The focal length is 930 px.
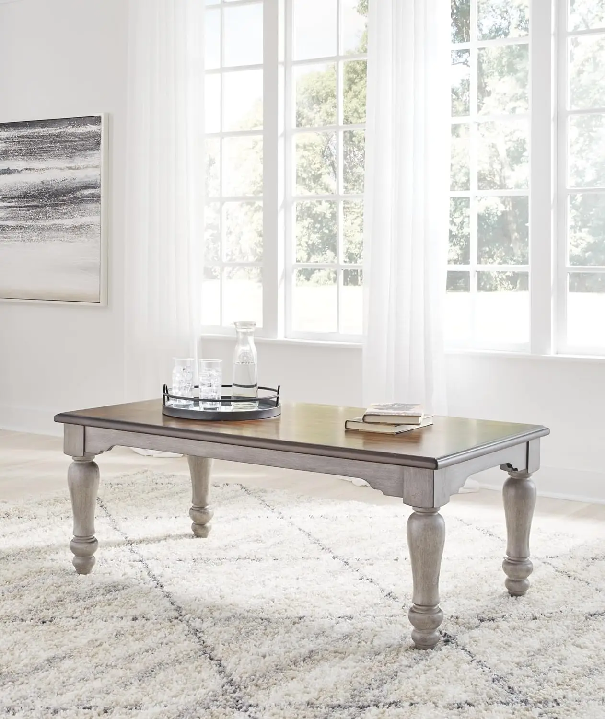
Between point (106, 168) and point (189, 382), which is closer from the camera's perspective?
point (189, 382)

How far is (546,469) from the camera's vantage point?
4.44 metres

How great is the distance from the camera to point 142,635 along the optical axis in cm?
262

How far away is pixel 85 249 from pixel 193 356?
1.13 metres

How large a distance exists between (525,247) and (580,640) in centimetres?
239

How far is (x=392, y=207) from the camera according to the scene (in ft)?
15.1

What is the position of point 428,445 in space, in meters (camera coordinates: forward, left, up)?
(2.60, -0.36, -0.24)

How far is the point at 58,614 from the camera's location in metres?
2.78

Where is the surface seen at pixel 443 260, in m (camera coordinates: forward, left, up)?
(4.51, -0.69, 0.48)

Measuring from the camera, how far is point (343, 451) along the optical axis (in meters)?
2.54

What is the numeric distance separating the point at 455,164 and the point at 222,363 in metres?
1.78

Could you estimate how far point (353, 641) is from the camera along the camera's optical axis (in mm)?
2586

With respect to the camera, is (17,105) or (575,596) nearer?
(575,596)

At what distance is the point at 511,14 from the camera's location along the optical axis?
451cm

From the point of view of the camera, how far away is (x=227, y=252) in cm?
552

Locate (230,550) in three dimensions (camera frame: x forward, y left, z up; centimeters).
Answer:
(343, 27, -71)

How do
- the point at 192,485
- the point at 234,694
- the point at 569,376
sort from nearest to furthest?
the point at 234,694 → the point at 192,485 → the point at 569,376

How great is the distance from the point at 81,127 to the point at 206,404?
10.8 ft

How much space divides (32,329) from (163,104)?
6.01ft

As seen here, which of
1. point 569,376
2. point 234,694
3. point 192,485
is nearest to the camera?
point 234,694

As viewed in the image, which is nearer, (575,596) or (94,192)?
(575,596)

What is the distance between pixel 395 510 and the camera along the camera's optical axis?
4098 mm

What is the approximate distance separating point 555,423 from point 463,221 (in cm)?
112
